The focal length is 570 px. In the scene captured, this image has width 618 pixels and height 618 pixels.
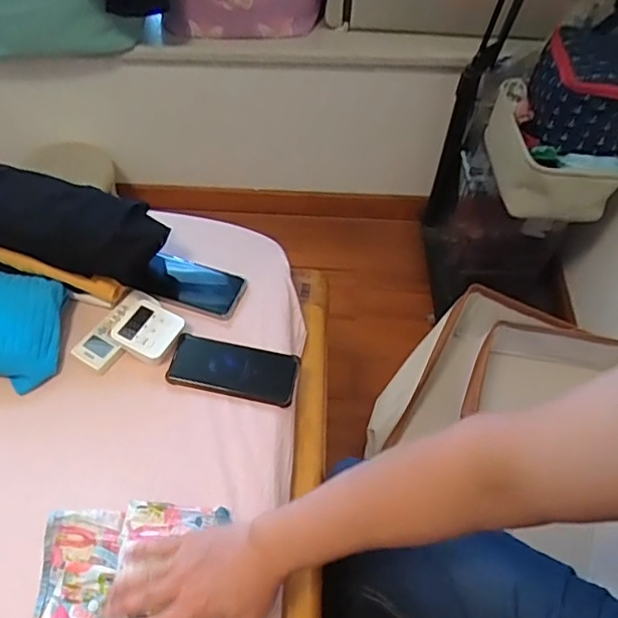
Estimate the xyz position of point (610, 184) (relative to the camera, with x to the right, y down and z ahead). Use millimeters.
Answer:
(519, -211, 1115)

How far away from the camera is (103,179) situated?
62.32 inches

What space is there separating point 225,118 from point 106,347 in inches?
39.61

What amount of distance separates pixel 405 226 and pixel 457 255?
12.97 inches

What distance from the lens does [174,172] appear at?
1.761 metres

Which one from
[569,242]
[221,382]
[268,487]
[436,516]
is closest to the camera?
[436,516]

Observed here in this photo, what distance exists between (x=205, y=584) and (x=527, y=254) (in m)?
1.109

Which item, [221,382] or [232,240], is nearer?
[221,382]

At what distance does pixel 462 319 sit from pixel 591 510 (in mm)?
938

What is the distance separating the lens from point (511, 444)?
413 mm

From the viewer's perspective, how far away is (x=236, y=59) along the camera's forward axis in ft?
4.505

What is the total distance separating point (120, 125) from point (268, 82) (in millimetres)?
448

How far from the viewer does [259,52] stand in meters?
1.364

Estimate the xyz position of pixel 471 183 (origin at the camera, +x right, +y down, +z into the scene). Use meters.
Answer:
(0.345, -0.266, 1.344)

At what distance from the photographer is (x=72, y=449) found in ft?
2.144

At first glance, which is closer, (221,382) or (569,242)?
(221,382)

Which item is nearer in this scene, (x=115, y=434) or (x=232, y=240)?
(x=115, y=434)

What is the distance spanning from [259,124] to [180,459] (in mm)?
1155

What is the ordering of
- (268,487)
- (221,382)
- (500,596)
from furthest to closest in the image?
(221,382)
(268,487)
(500,596)

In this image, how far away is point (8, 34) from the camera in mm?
1284

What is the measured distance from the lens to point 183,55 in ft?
4.517

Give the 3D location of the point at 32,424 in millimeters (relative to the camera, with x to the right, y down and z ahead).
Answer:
(-346, 144, 670)

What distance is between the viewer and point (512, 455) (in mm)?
411
